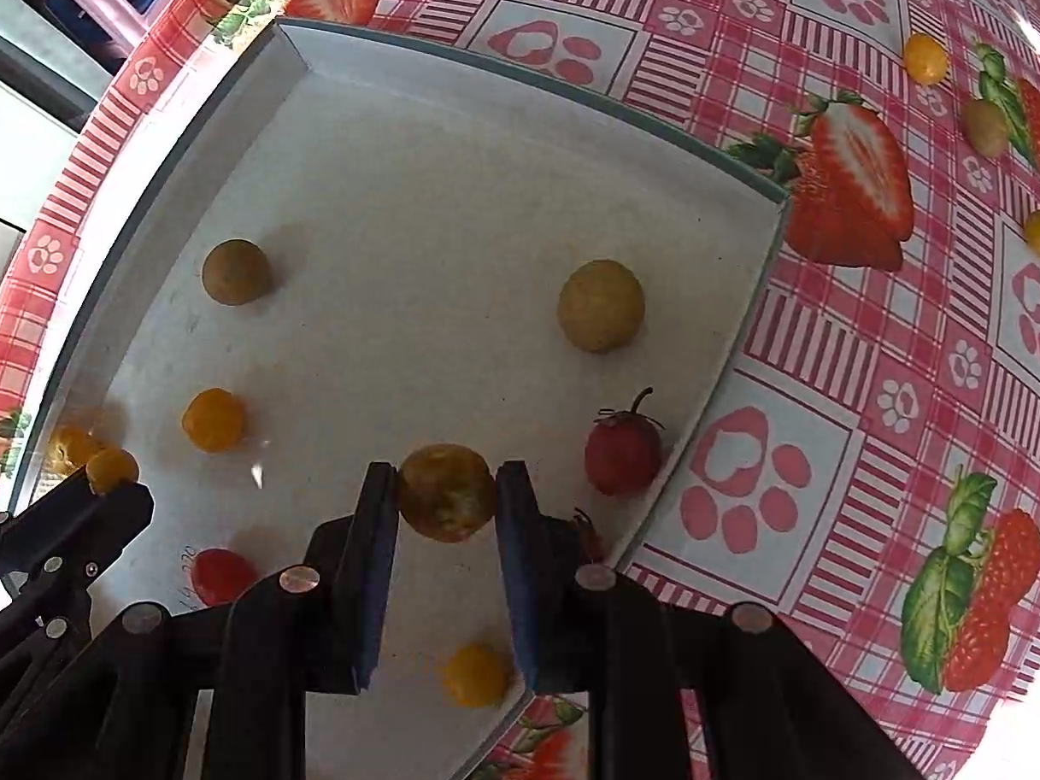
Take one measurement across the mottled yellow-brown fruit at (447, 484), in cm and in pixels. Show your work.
Real size ≈ 2.3 cm
Edges: (447, 443), (447, 543)
Size in pixels = 543 - 443 = 100 px
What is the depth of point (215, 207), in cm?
20.7
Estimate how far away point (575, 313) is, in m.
0.141
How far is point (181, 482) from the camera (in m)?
0.182
